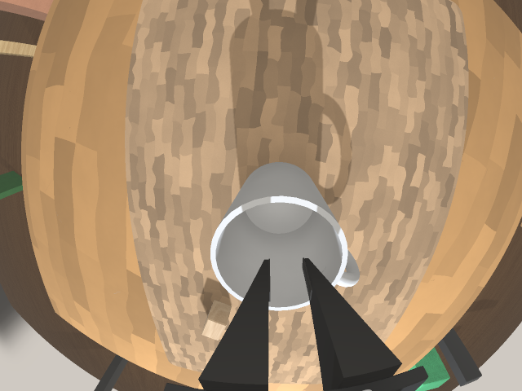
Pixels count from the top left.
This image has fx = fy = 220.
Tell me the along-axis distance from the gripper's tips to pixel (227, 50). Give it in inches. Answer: 3.5 in
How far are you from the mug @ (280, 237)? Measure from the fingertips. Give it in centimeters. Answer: 7.8 cm
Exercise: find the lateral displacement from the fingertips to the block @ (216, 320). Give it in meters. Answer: 0.068 m to the left
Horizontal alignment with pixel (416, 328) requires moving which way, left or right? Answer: right
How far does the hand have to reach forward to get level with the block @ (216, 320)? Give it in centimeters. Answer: 5.9 cm
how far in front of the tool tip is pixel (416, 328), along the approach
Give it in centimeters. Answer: 7.8 cm
